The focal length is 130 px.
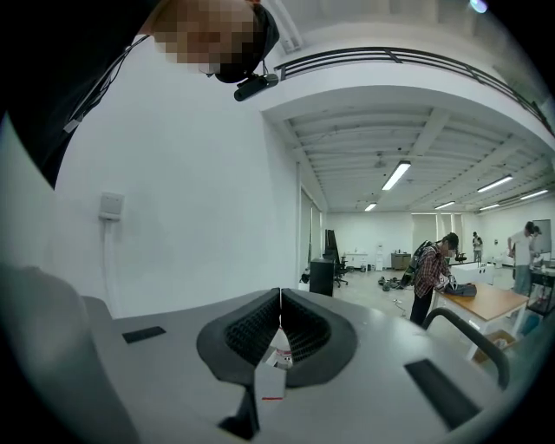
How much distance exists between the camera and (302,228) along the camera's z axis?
296.8 centimetres

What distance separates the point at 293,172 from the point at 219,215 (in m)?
1.474

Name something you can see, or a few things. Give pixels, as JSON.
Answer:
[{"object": "person", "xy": [432, 272]}]

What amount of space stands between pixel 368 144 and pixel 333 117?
79.2 cm

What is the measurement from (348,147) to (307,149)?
2.183 ft

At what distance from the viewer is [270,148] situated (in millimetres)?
1231

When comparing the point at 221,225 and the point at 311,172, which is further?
the point at 311,172

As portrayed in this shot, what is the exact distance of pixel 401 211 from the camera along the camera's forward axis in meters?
4.272

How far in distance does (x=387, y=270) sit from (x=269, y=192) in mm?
6011

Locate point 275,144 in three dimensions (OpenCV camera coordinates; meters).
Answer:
(-0.057, -0.907, 1.343)

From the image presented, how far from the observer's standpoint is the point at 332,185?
3307mm

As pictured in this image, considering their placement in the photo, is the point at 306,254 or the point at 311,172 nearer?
the point at 311,172

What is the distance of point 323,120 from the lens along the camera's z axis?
52.99 inches

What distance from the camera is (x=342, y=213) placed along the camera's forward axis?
16.817 ft

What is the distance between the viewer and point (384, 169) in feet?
7.119

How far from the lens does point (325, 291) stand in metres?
1.941

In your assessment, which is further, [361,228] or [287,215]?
[361,228]

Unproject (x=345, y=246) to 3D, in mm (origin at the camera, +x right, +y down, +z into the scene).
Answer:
(2703, 924, 5054)
